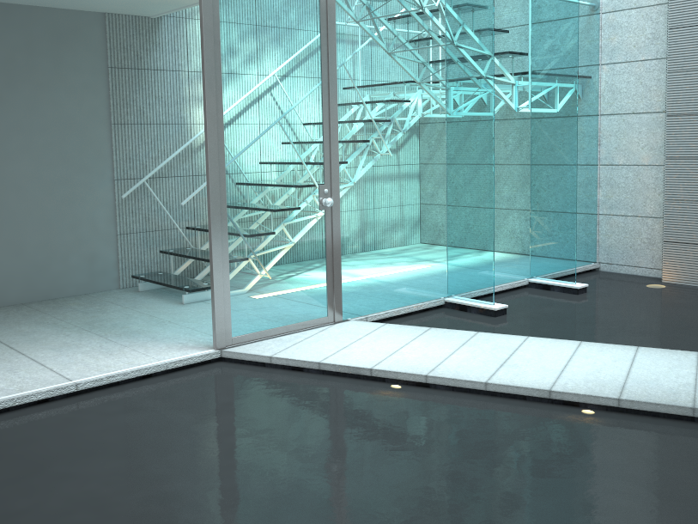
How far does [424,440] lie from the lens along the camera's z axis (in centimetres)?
285

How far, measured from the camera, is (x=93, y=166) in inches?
213

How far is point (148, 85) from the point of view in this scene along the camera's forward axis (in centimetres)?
560

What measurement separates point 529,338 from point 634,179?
262 cm

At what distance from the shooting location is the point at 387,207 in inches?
183

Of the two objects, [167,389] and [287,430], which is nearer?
[287,430]

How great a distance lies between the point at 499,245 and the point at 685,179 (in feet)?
4.79

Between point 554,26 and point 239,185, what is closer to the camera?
point 239,185

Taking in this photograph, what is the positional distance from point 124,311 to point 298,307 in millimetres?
1311

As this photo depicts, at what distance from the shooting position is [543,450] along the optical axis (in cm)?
274

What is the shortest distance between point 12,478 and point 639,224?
4966 millimetres

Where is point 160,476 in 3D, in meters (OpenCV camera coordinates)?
(-0.63, 0.72, 2.58)

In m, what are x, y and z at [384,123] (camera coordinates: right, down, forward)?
(0.21, -0.83, 4.54)

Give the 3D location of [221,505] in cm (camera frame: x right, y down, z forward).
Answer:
(-39, 75, 237)

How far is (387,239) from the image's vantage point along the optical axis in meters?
4.66

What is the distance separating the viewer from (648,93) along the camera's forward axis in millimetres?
5834

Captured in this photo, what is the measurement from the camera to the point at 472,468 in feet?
8.54

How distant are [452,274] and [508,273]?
684 millimetres

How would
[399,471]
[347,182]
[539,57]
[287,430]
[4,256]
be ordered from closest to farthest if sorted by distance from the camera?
[399,471], [287,430], [347,182], [4,256], [539,57]

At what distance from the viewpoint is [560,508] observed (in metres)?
2.31

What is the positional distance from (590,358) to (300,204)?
1.70m

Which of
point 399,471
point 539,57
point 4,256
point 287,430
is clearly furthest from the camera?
point 539,57

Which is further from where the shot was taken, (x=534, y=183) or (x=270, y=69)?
(x=534, y=183)
